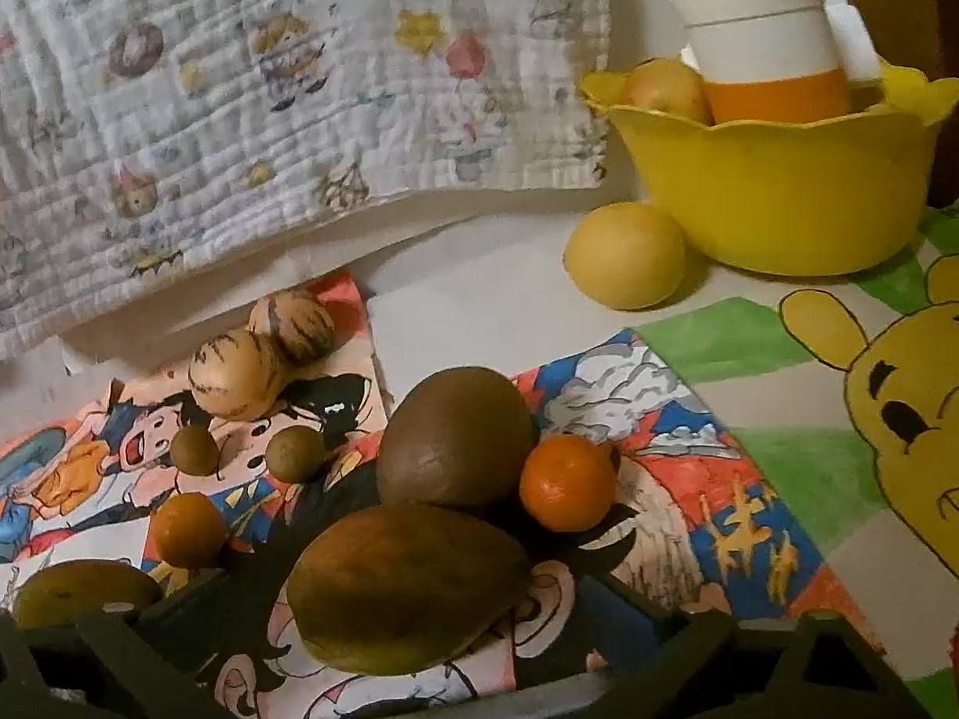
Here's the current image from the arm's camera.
For my lab report, what is the width of the kiwi at x=293, y=452 in mm? Tell me briefly.
Answer:
28 millimetres or so.
Which of the yellowish fruit at x=625, y=254 and the small orange citrus at x=568, y=481 is at the greater distance from the camera? Answer in a sentence.
Answer:
That's the yellowish fruit.
Please tell me the depth of the kiwi at x=293, y=452 as seen from the camera. In mm, please. Answer in a sentence.
Answer:
It's 261 millimetres away.
